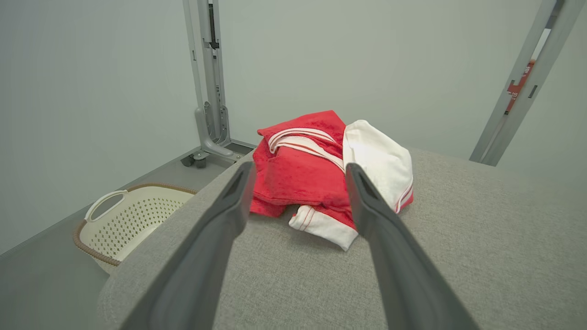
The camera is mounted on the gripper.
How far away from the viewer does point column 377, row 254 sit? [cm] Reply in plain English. Measured from the camera, point column 377, row 254 is 7.2 cm away.
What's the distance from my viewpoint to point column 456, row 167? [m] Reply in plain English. Measured from the camera, point column 456, row 167 is 0.396 m away.
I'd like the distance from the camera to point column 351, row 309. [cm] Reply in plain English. The z-distance from the camera to point column 351, row 309 is 19.3 cm.
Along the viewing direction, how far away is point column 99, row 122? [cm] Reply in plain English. Looking through the camera, point column 99, row 122 is about 59.9 cm away.
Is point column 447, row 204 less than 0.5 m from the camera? yes
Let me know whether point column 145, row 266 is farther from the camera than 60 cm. no
